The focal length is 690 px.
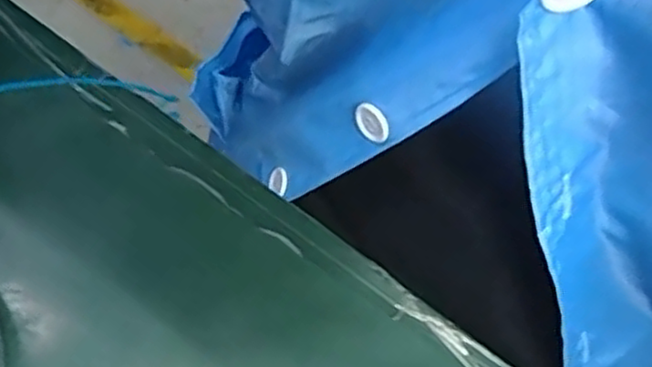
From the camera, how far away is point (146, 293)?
276mm

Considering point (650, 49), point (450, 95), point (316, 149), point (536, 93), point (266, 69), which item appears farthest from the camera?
point (266, 69)

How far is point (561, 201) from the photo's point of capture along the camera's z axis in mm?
311

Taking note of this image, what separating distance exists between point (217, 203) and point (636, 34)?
0.522 ft

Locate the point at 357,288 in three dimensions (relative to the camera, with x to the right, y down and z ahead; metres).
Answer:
(0.012, 0.044, 0.288)

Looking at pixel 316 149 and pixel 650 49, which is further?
pixel 316 149

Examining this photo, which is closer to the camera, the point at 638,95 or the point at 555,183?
the point at 638,95

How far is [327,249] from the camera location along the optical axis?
0.960ft

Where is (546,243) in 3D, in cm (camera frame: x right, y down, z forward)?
(9.5, 2.8, 31.9)

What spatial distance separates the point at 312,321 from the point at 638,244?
0.17m

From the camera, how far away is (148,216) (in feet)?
0.94

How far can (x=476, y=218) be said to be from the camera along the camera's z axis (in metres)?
0.40

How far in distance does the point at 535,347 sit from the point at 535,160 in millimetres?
164

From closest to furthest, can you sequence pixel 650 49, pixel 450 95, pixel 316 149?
pixel 650 49 → pixel 450 95 → pixel 316 149

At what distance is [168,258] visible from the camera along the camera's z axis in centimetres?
28.3

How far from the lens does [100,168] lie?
0.29 m

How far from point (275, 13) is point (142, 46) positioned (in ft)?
2.94

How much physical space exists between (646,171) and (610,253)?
0.07m

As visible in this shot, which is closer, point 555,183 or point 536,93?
point 536,93

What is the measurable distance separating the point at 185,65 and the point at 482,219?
928mm

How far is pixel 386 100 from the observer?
325 millimetres

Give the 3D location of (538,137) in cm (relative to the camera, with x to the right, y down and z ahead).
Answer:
(7.9, -1.6, 28.2)

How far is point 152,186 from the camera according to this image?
291mm
